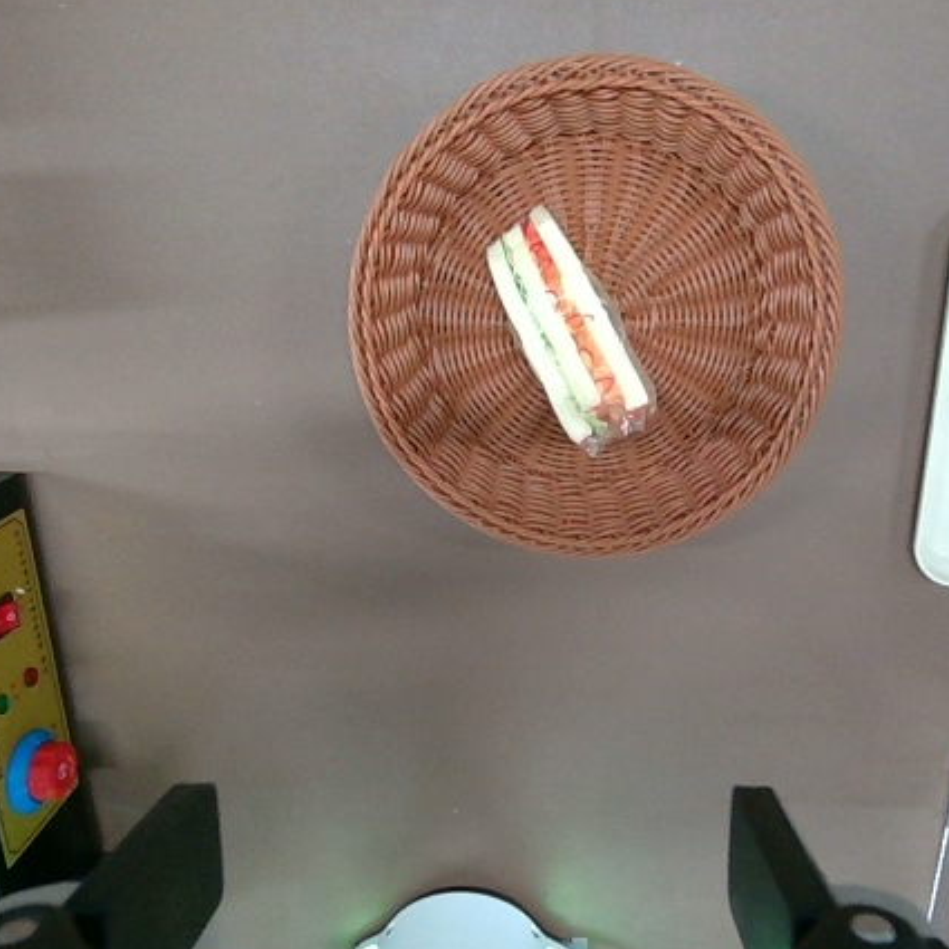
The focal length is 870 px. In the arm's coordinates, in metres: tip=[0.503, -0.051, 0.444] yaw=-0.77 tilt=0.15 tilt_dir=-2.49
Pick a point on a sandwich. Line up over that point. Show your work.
Sandwich: at (568, 329)
Going straight down, the gripper lands at: (537, 396)
Error right in the image ≈ 0.020 m
Error up in the image ≈ 0.051 m
Image right, in the arm's axes = (cos(yaw), sin(yaw)) = (cos(-0.77), sin(-0.77)) = (0.718, -0.696)
Image up, in the arm's axes = (-sin(yaw), cos(yaw)) = (0.696, 0.718)
Move = error right · image right + error up · image up = 0.020 · (0.718, -0.696) + 0.051 · (0.696, 0.718) = (0.050, 0.023) m
Goal = tip + move = (0.503, -0.051) + (0.050, 0.023) = (0.553, -0.028) m
Length of the move = √(0.050² + 0.023²) = 0.055 m
Lined up before the move (within 0.02 m)? 0.055 ≥ 0.02, so no
